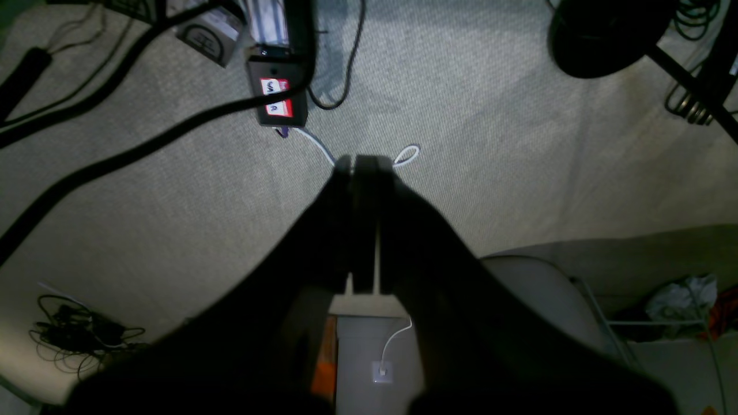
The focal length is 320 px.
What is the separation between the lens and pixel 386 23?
274mm

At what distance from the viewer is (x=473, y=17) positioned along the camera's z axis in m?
0.273
